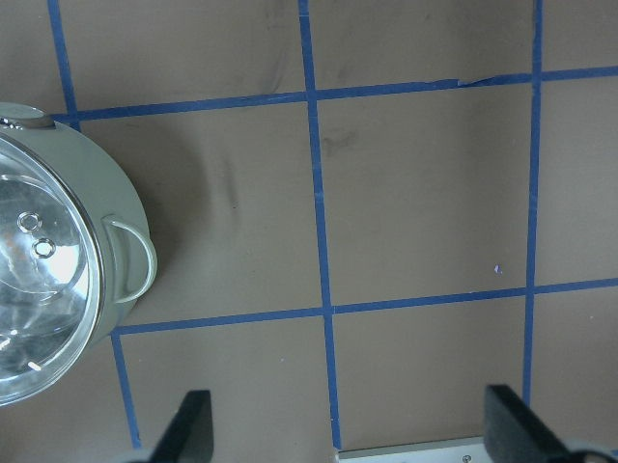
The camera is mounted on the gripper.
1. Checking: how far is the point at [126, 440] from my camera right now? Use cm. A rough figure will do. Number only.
54
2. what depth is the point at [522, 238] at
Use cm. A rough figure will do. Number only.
50
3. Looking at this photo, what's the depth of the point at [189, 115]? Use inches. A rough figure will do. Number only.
18
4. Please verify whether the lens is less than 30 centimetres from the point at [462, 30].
Nope.
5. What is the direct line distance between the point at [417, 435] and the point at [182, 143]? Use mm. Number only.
446
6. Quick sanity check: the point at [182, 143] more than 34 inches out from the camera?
Nope.
